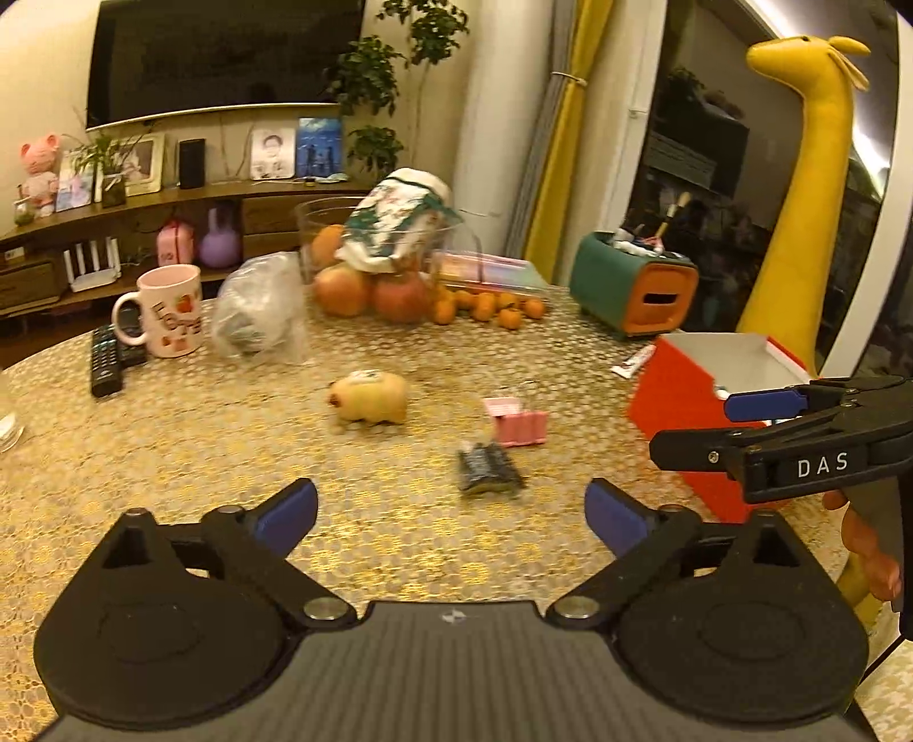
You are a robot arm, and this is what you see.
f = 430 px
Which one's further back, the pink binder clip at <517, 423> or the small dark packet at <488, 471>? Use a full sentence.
Of the pink binder clip at <517, 423> and the small dark packet at <488, 471>, the more distant from the viewpoint is the pink binder clip.
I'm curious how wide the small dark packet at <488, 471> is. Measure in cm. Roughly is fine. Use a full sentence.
The small dark packet at <488, 471> measures 5 cm across.
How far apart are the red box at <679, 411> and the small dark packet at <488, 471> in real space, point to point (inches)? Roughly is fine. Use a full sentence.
The 3D distance between the red box at <679, 411> and the small dark packet at <488, 471> comes to 9 in.
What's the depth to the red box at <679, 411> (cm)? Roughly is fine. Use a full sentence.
The red box at <679, 411> lies at roughly 40 cm from the camera.
